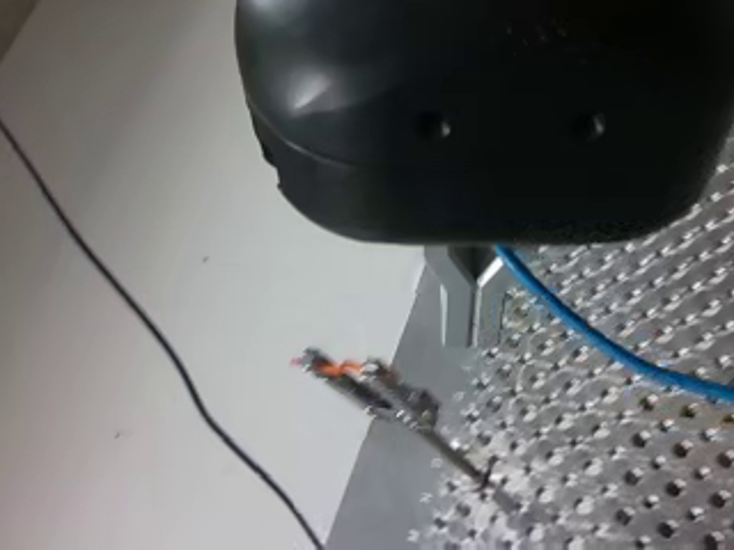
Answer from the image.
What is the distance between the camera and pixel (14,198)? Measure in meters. Approximately 1.95 m.
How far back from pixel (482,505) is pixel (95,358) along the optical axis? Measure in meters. 1.17 m behind.
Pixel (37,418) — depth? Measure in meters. The camera is 1.52 m from pixel (37,418).
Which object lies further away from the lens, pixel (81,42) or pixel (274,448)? Pixel (81,42), it's more distant.
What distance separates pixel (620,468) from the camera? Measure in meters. Pixel (620,468) sits about 0.34 m away.
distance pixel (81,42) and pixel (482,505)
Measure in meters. 2.22 m or so.
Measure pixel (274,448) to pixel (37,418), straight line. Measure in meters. 0.60 m or so.
